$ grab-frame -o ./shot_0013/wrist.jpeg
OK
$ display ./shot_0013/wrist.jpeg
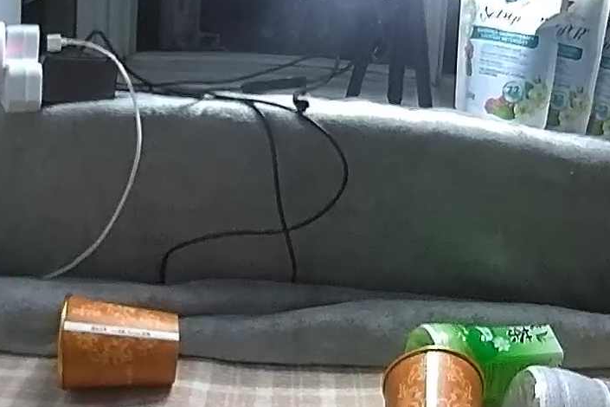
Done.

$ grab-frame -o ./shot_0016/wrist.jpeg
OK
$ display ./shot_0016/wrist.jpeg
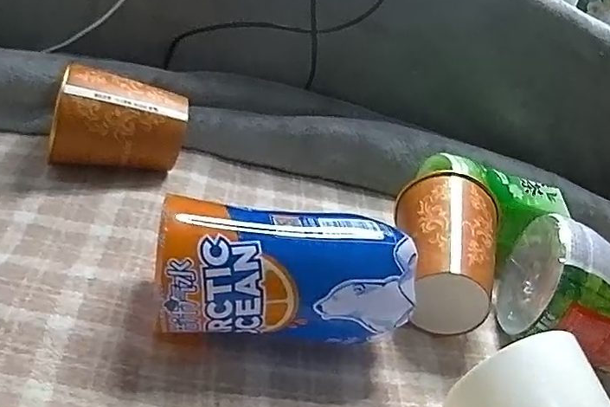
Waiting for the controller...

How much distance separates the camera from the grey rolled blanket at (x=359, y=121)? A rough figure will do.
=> Approximately 390 millimeters.
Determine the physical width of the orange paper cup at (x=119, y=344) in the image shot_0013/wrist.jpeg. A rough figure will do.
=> About 60 millimeters across.
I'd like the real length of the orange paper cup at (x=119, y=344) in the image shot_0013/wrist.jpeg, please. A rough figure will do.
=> That's around 85 millimeters.
